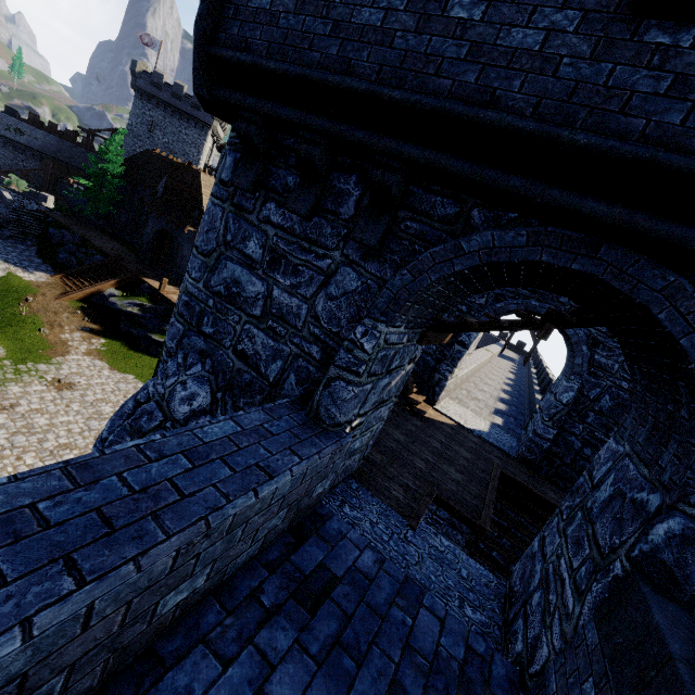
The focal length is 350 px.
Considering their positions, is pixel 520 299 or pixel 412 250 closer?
pixel 412 250

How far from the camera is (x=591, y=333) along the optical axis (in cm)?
962

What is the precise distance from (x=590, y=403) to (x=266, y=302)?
9589 millimetres

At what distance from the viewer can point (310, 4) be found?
360cm

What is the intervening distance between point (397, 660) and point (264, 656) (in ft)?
4.00

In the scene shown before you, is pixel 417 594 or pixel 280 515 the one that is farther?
pixel 417 594

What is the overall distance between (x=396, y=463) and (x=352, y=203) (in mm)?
5225

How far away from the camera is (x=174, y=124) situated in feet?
159

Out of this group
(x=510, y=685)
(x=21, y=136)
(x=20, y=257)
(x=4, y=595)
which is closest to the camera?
(x=4, y=595)

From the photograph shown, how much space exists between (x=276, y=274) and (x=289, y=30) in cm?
259

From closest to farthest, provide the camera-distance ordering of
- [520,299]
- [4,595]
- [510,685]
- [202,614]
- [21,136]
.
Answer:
[4,595] → [202,614] → [510,685] → [520,299] → [21,136]

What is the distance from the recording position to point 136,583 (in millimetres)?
1911

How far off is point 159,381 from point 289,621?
3681mm

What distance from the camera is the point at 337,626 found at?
3.12 meters

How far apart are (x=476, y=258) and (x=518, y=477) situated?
7.99m

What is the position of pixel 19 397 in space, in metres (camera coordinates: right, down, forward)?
(-15.48, 2.38, 16.38)

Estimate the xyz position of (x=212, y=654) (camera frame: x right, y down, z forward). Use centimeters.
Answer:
(-99, 224, 254)

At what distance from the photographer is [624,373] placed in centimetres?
931

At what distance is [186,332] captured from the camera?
5371mm

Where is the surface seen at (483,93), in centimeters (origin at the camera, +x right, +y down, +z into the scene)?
(113, -210, 288)

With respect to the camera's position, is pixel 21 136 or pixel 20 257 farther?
pixel 21 136

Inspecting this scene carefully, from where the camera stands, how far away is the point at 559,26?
103 inches

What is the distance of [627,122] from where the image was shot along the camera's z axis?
8.09ft
